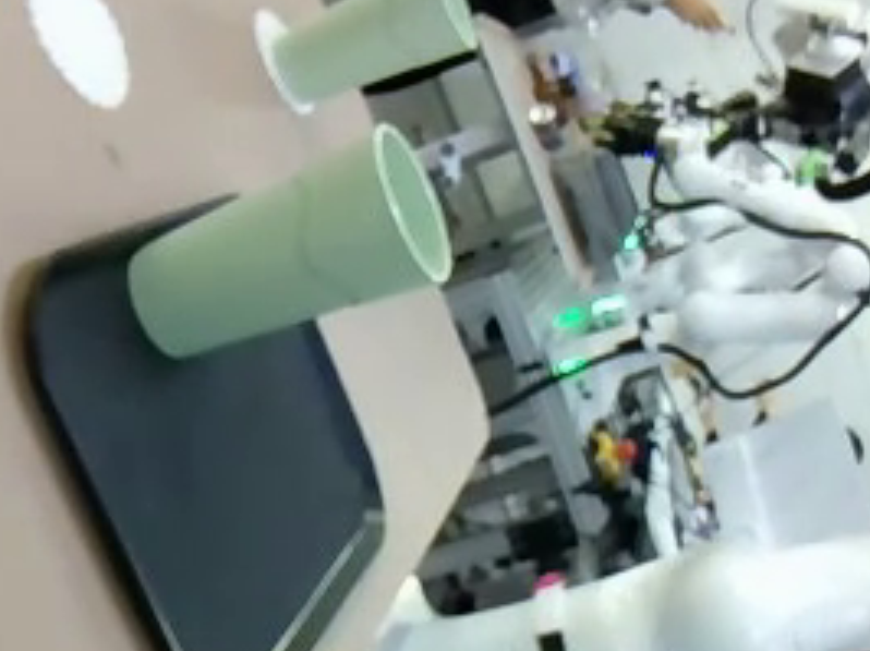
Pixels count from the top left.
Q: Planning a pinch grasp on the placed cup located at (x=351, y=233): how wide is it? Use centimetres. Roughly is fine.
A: Approx. 7 cm.
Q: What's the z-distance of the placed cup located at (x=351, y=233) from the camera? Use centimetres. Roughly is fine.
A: Approx. 57 cm.
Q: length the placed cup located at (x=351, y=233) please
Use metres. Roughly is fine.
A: Approx. 0.17 m.
